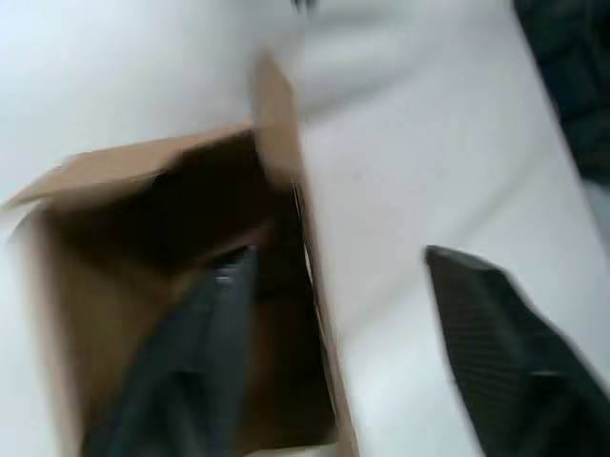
Given the point at 558,135 and the point at 490,308, the farther one from the lens is the point at 558,135.
The z-distance from the camera to the point at 526,307 is 6.6cm.
Between the point at 508,293 and the point at 343,169, the more distant from the lens is the point at 343,169.
